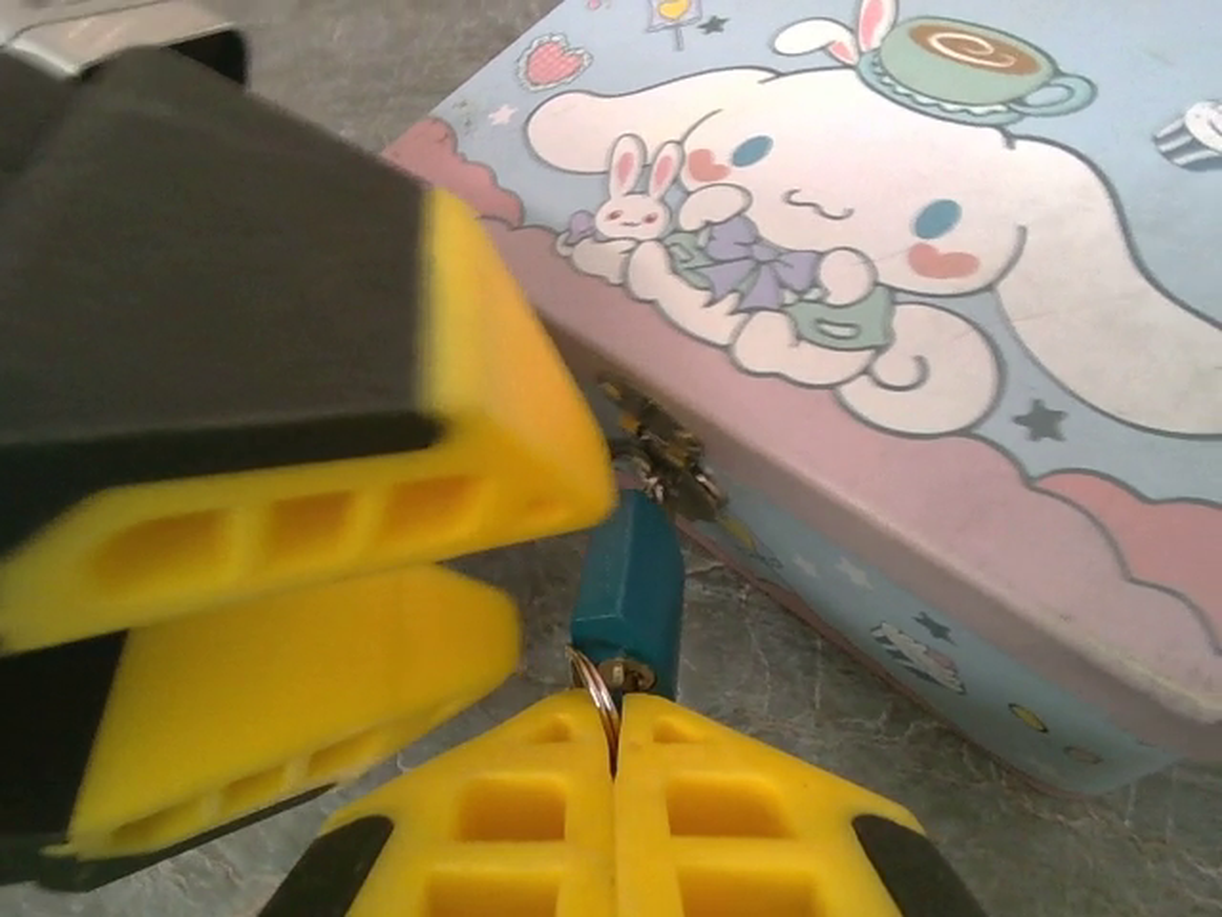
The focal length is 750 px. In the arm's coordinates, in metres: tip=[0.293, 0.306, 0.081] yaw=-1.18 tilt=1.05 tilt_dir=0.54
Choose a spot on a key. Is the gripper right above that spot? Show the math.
Key: pixel (608, 675)
Spot straight below the gripper: (621, 733)
Gap right in the picture ≈ -0.001 m
Gap up in the picture ≈ 0.007 m
Picture right, in the arm's axes = (cos(yaw), sin(yaw)) = (cos(-1.18), sin(-1.18)) = (0.381, -0.925)
Picture up, in the arm's axes = (-sin(yaw), cos(yaw)) = (0.925, 0.381)
Move = gap right · picture right + gap up · picture up = -0.001 · (0.381, -0.925) + 0.007 · (0.925, 0.381) = (0.006, 0.004) m
New position = tip + move = (0.293, 0.306) + (0.006, 0.004) = (0.299, 0.310) m
Length of the move = √(0.006² + 0.004²) = 0.007 m
Lined up (within 0.02 m)? 0.007 < 0.02, so yes
